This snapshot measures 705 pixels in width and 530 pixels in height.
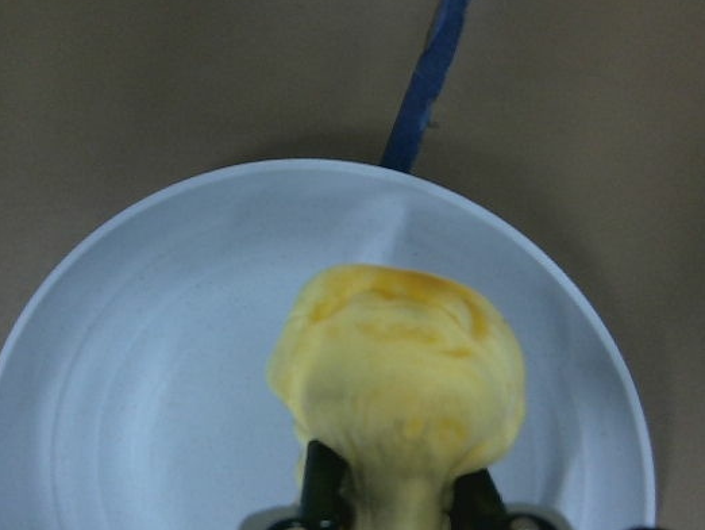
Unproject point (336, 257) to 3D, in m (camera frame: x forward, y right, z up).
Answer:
(0.204, -0.005, 0.002)

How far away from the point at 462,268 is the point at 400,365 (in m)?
0.062

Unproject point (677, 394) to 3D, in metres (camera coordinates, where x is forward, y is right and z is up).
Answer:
(0.205, 0.105, -0.042)

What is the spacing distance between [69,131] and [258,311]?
0.087 meters

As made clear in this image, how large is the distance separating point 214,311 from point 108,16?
103mm

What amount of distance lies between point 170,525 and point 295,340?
9.8 cm

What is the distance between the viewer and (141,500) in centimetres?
21.5

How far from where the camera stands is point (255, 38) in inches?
7.96

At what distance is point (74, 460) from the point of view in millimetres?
211

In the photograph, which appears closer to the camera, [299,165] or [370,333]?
[370,333]

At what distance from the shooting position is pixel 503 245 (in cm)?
18.5

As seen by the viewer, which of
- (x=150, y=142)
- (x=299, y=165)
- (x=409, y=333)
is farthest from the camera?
(x=150, y=142)

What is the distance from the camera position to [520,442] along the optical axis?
0.207m

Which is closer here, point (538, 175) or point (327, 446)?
point (327, 446)

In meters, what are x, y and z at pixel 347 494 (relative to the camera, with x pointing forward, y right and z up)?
(0.135, -0.001, -0.049)

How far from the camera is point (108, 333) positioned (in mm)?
207

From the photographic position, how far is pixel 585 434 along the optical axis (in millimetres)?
198

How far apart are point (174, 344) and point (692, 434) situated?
0.564 ft

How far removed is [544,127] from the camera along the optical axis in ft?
0.659

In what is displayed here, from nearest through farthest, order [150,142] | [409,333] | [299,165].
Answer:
[409,333] → [299,165] → [150,142]

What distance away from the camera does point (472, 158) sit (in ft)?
0.665

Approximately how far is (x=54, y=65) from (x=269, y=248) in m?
0.094
